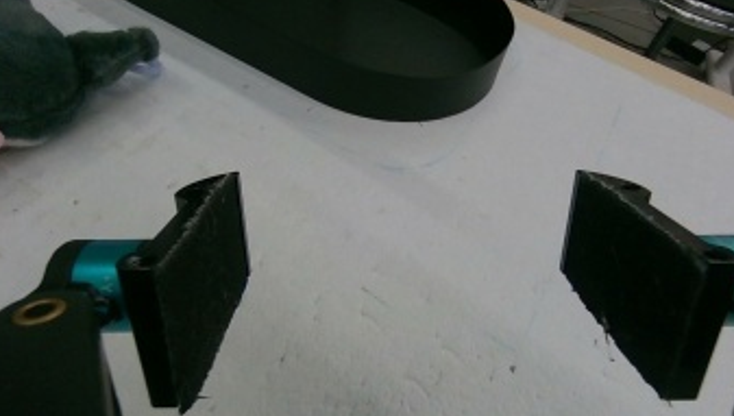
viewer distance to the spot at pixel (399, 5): 34.5 cm.
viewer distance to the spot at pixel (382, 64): 29.6 cm.
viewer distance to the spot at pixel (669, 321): 7.9 cm.
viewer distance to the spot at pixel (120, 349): 16.2 cm.
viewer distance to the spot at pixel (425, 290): 19.5 cm.
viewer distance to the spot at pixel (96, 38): 21.4 cm.
